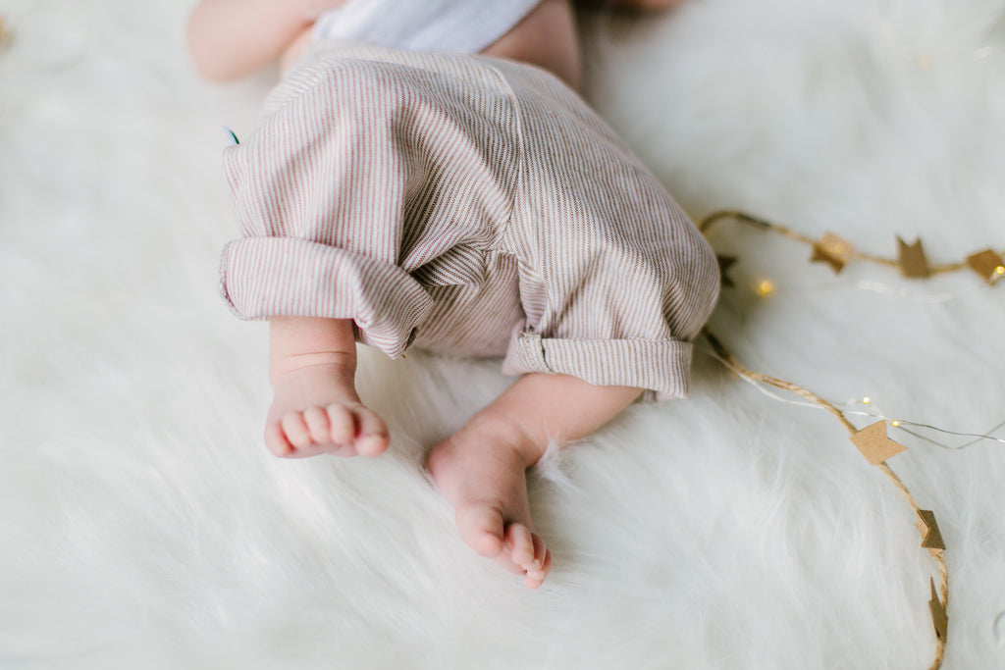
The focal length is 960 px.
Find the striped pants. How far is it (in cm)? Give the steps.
Position in the image: (462, 220)
Opposite edges: (229, 148), (715, 296)
Apparent size = √((715 − 229)² + (296 − 148)²) = 508 px
True size ≈ 23.7 cm
Depth = focal length × true size / apparent size = 960 × 23.7 / 508 = 44.8 cm
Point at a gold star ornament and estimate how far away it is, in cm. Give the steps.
Position in the image: (876, 443)
Opposite edges: (854, 434), (906, 450)
Apparent size = √((906 − 854)² + (450 − 434)²) = 54 px
True size ≈ 2.6 cm
Depth = focal length × true size / apparent size = 960 × 2.6 / 54 = 46.2 cm
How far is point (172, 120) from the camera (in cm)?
61.2
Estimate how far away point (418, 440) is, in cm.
49.1
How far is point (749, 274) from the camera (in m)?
0.581
